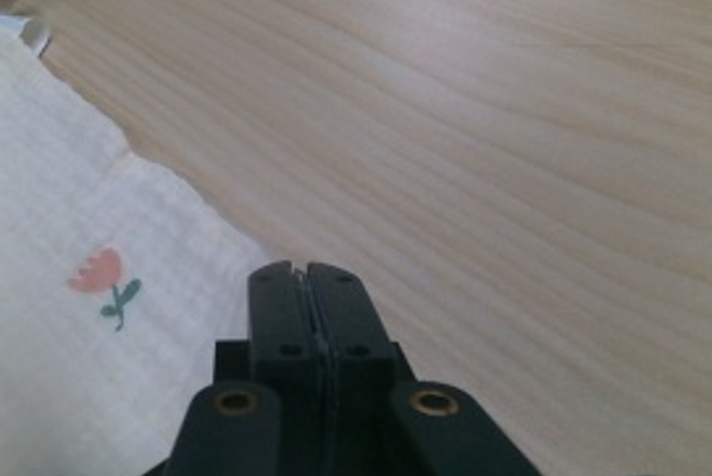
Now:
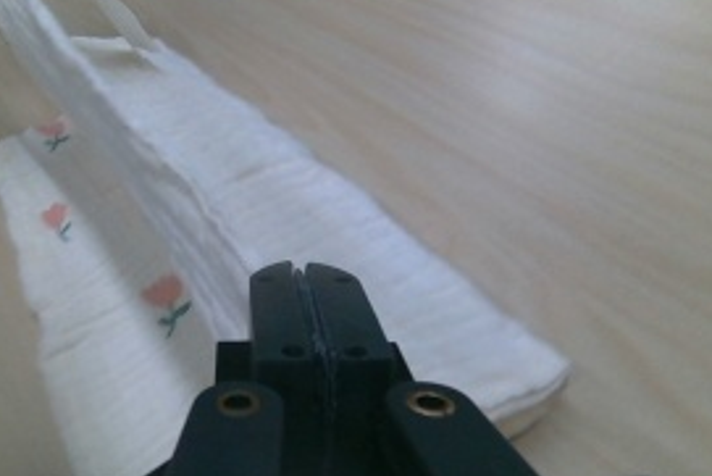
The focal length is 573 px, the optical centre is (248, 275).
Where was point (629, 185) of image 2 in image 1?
[497, 275]
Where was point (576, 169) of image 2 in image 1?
[426, 249]
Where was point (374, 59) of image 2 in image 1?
[170, 75]
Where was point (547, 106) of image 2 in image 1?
[390, 142]
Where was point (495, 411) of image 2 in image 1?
out of view
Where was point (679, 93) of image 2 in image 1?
[562, 114]
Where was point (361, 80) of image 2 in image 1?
[150, 109]
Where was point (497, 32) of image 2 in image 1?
[330, 27]
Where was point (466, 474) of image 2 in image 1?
on the gripper
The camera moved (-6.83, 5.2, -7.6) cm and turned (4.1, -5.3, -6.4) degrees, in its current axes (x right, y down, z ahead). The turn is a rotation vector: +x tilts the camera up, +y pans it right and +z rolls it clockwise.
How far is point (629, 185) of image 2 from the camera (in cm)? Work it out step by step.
Same point in image 1: (497, 275)
Lens distortion: small
Corrected for the turn = (497, 275) rotated by (-4.1, 5.3, 6.4) degrees = (560, 349)
Parallax in y = 349 − 185 = 164 px
Pixels from centre = 349 − 275 = 74 px
Depth = (focal length × move down − pixels from centre × move ahead) ÷ parallax = (573 × 5.2 − 74 × (-7.6)) ÷ 164 = (2979.6 − (-562.4)) ÷ 164 = 3542 ÷ 164 = 21.6 cm
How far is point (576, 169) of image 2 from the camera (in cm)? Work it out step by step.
Same point in image 1: (426, 249)
Lens distortion: small
Corrected for the turn = (426, 249) rotated by (-4.1, 5.3, 6.4) degrees = (486, 314)
Parallax in y = 314 − 169 = 145 px
Pixels from centre = 314 − 275 = 39 px
Depth = (focal length × move down − pixels from centre × move ahead) ÷ parallax = (573 × 5.2 − 39 × (-7.6)) ÷ 145 = (2979.6 − (-296.4)) ÷ 145 = 3276 ÷ 145 = 22.6 cm
